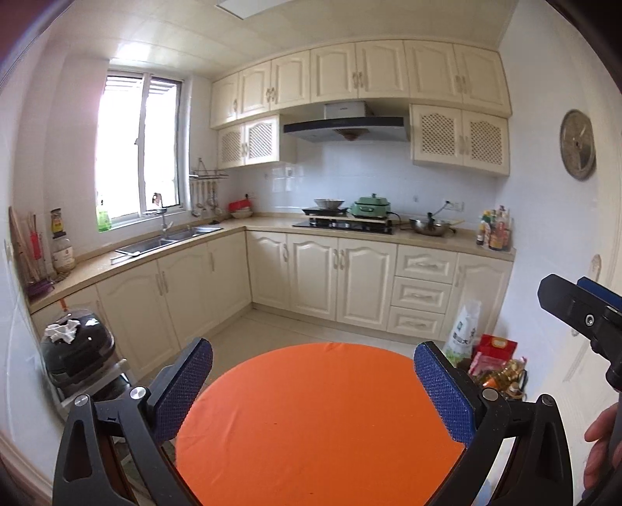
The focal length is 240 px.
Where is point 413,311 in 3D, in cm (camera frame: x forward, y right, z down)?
(172.6, 76.7, 28.8)

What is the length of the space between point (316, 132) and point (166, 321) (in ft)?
6.011

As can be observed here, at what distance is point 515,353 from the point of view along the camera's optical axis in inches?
34.81

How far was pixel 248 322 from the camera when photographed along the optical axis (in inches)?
76.93

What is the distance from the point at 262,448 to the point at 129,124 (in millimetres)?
2339

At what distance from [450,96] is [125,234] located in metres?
2.652

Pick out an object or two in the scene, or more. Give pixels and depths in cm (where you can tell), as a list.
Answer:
- orange cloth [311, 420]: 34.8 cm
- dark bin [78, 354]
- sink [167, 239]: 152.5 cm
- hob [342, 226]: 181.2 cm
- crumpled white tissue [64, 330]

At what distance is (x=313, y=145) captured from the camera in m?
2.157

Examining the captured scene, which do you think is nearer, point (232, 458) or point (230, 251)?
point (232, 458)

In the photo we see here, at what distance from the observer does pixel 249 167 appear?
98.43 inches

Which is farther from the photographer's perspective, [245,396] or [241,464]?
[245,396]

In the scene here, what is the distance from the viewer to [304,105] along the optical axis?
1694 mm

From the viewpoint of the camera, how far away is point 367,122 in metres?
1.477

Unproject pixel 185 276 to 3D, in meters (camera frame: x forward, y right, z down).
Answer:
(1.527, -0.880, 0.023)

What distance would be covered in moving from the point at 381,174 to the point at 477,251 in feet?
3.626

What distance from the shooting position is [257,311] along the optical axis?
2.110 metres

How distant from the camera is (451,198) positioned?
181.4 cm

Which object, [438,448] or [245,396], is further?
[245,396]
